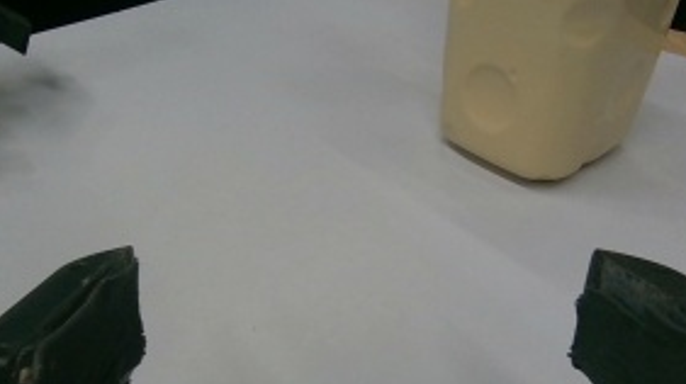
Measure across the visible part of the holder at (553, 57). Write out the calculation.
Actual span ≈ 9.8 cm
Edges: (443, 68), (653, 68)
Span in the image = 653 − 443 = 210 px
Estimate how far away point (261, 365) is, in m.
0.202
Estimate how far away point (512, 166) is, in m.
0.266
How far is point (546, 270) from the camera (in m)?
0.227
